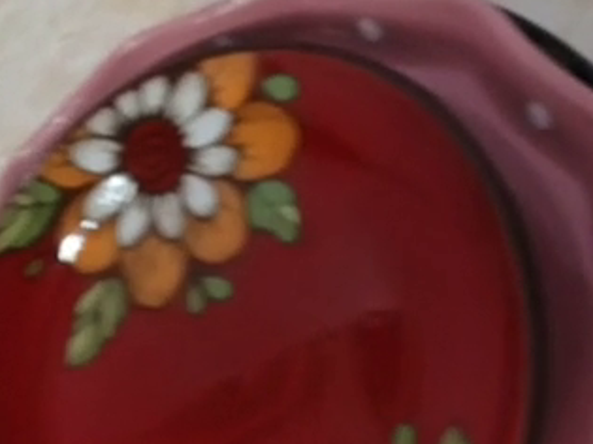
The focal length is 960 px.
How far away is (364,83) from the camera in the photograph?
0.709 feet

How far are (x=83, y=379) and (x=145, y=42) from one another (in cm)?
9.3

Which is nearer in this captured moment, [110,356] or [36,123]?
[110,356]

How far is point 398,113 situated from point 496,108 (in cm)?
2.5

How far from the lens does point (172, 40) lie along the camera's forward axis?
258 millimetres

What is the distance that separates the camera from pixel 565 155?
204 mm

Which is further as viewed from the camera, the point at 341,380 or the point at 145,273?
the point at 145,273

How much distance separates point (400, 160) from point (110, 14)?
17.9 cm

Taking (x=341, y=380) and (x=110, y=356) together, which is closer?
(x=341, y=380)

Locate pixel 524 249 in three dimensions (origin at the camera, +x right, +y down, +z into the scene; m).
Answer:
(0.045, 0.005, 0.185)

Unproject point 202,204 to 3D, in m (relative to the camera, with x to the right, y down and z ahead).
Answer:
(-0.023, -0.004, 0.239)

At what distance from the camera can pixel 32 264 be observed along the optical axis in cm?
25.4

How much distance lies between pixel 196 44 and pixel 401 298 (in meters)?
0.094

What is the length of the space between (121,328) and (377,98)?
87mm

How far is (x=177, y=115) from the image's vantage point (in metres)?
0.245

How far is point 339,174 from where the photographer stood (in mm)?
220

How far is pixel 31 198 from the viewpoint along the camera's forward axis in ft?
0.841

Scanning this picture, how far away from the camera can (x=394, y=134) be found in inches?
8.30

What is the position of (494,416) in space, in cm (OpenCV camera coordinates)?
(3.8, 3.8, 18.2)

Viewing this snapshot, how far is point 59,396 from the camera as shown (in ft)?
0.792

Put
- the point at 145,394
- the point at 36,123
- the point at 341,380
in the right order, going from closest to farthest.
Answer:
the point at 341,380, the point at 145,394, the point at 36,123

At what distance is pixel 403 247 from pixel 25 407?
0.109m

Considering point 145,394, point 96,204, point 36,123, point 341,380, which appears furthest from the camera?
point 36,123
